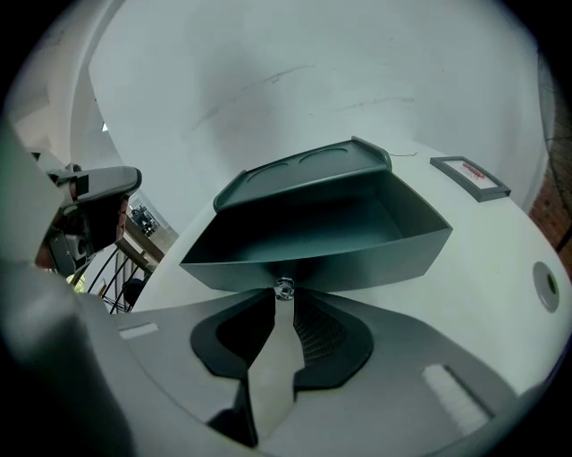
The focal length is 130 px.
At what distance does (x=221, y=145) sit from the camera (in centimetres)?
42.9

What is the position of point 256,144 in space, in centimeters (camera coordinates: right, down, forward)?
(-10.3, -28.0, 41.6)

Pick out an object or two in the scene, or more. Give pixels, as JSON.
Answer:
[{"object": "small metal knob", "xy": [284, 288]}]

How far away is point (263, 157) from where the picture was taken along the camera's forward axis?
446 mm

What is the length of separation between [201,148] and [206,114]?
133 mm

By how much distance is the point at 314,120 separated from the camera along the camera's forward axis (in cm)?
34.5

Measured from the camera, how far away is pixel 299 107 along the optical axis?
326 millimetres

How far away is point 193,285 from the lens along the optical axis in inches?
7.88

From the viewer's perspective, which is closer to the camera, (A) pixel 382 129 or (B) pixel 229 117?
(A) pixel 382 129

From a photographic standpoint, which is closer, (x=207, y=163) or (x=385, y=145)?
(x=385, y=145)

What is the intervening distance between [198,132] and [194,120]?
5.2 cm

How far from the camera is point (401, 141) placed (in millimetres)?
323

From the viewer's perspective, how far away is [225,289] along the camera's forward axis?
0.164m

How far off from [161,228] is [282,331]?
5.729m

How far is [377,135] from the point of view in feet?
1.098

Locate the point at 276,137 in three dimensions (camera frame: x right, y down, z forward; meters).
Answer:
(-0.034, -0.290, 0.394)

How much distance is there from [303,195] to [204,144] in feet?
1.682

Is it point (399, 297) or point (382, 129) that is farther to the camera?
point (382, 129)
